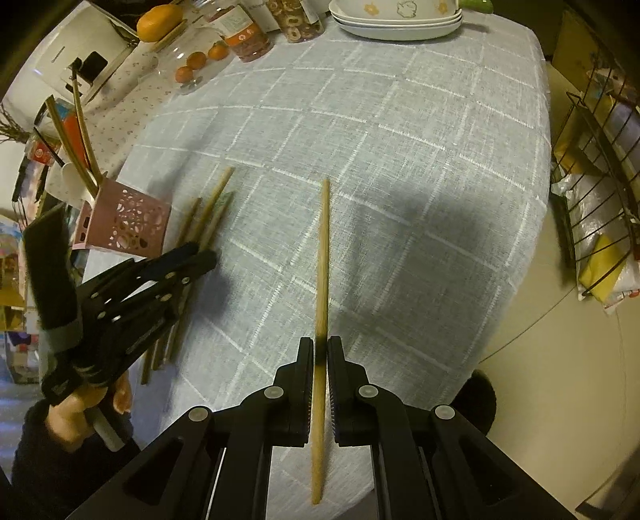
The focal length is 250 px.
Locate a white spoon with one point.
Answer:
(72,176)

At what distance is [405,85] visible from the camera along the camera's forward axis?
0.549 ft

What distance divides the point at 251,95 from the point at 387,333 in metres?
0.30

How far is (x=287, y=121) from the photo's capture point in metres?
0.20

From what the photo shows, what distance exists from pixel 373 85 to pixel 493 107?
0.12m

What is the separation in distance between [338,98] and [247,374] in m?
0.26

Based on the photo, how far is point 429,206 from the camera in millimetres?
154

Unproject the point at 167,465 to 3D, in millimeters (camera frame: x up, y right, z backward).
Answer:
(-52, -43, -45)

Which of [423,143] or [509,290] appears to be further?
[423,143]

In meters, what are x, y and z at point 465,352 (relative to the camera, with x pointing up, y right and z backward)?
(-0.045, 0.093, -0.135)

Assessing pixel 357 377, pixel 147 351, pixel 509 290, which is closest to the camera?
pixel 357 377

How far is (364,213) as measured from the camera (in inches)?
6.64

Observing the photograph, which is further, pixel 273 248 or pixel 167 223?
pixel 167 223

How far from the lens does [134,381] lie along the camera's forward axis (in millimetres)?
242

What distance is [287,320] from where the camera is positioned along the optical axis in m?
0.18

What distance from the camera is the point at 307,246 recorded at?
0.18m

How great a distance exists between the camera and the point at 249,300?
190mm

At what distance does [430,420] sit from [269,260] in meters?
0.16

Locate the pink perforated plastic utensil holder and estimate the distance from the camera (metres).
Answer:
[124, 224], 0.188 metres
